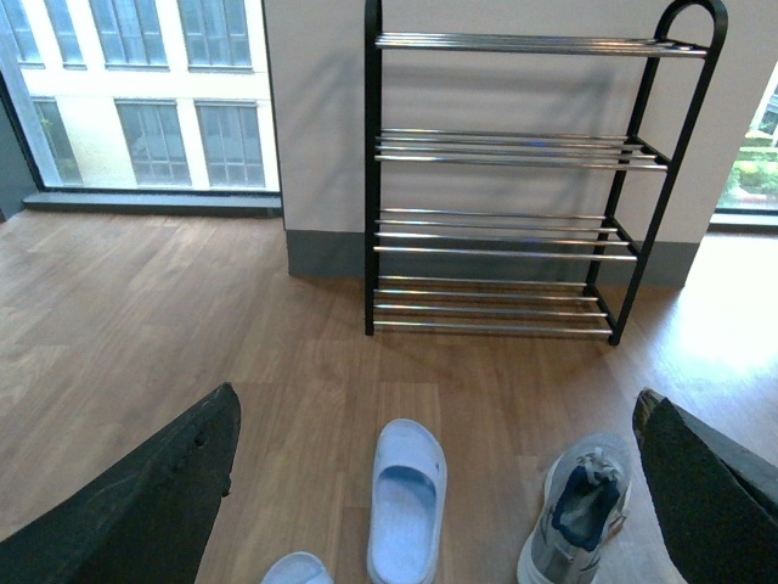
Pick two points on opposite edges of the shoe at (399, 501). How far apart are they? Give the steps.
Physical size ≈ 8.8 cm
Opposite edges: (372, 500), (443, 505)
Size in the image = √((443 - 372)² + (505 - 500)²) = 71 px
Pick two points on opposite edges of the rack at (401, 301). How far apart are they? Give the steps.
Physical size ≈ 48.6 cm
Opposite edges: (366, 172), (677, 172)
Size in the image = 677 - 366 = 311 px
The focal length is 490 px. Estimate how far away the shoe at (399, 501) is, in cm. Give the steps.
Distance = focal length × physical size / size in the image = 490 × 8.8 / 71 = 60.7 cm
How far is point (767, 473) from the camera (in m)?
0.073
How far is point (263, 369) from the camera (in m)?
0.861
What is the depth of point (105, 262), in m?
1.211
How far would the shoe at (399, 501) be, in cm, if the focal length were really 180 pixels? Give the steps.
Distance = focal length × physical size / size in the image = 180 × 8.8 / 71 = 22.3 cm
